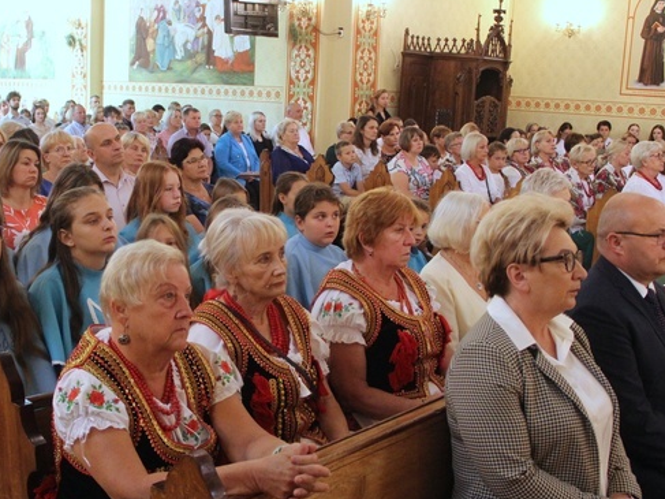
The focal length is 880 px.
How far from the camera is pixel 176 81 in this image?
1461cm

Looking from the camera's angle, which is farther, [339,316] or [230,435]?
[339,316]

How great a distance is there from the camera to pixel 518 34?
15.6 m

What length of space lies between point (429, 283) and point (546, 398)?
4.24ft

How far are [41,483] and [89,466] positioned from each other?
34 centimetres

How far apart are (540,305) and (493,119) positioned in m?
12.0

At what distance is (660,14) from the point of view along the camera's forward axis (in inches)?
559

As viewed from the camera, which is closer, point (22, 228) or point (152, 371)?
point (152, 371)

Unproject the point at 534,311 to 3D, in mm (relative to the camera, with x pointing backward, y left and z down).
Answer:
(-2360, -529, 162)

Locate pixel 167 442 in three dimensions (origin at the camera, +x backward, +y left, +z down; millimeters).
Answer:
(-2071, 393, 459)

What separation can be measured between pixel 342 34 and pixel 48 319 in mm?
10230

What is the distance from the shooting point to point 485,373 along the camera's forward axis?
2211mm

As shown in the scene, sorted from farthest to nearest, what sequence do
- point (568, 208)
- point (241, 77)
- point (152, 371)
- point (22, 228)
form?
point (241, 77)
point (22, 228)
point (568, 208)
point (152, 371)

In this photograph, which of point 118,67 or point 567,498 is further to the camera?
point 118,67

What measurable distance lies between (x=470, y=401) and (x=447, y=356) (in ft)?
3.47

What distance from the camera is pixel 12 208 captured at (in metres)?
4.52

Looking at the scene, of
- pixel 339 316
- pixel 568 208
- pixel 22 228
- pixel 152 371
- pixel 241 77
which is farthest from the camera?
pixel 241 77

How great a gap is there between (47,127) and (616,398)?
12.0m

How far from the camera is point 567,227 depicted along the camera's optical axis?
2559mm

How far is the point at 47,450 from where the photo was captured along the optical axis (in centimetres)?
216

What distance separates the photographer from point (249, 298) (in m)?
2.63

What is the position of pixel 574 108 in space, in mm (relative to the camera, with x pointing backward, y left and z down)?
(-15105, -4016, -2341)

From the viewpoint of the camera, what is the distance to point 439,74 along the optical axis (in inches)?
532
